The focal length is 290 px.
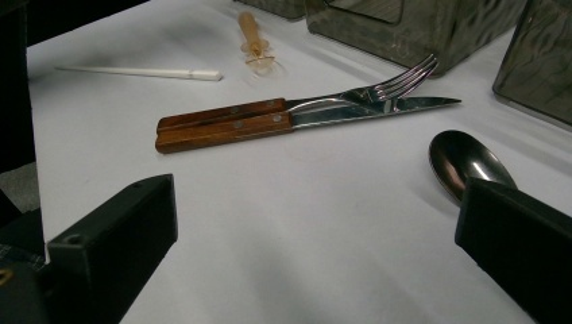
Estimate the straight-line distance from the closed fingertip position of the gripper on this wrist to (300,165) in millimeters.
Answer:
66

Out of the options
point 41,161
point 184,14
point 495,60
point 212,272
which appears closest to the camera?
point 212,272

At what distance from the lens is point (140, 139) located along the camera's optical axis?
22.8cm

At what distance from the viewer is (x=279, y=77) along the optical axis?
0.248 metres

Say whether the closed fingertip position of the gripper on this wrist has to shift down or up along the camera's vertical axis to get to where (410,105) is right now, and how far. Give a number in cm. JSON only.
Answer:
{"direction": "up", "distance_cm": 4.3}

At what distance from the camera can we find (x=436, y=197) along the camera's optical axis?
0.476 ft

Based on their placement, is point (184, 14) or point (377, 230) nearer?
point (377, 230)

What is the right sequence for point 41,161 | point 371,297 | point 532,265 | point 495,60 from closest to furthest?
point 532,265
point 371,297
point 495,60
point 41,161

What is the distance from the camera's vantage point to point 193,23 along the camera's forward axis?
0.375 metres

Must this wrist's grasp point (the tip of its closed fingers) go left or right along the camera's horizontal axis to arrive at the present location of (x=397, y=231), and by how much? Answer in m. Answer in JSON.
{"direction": "right", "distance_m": 0.044}

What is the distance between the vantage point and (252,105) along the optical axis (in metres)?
0.211

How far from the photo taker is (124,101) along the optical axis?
0.896 feet

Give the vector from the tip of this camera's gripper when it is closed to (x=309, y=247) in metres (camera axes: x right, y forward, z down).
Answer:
(0.003, 0.030, 0.035)

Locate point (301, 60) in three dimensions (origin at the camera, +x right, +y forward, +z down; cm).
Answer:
(1.4, 26.0, -9.0)

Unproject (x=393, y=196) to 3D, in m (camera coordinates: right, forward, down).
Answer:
(0.055, 0.151, 0.018)

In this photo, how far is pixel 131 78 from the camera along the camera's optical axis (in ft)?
0.995

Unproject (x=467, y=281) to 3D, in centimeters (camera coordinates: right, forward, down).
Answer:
(7.4, 11.8, 4.8)

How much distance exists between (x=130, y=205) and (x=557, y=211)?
10.0 centimetres

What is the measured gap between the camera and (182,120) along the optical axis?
217 millimetres

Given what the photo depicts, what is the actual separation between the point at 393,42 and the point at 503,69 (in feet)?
0.249

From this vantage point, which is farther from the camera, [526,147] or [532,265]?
[526,147]

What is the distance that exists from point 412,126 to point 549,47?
7.5 centimetres

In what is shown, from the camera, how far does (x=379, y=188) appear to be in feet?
0.512

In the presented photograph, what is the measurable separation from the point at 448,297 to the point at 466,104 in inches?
4.93

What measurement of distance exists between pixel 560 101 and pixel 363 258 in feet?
0.455

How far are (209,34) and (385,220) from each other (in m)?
0.297
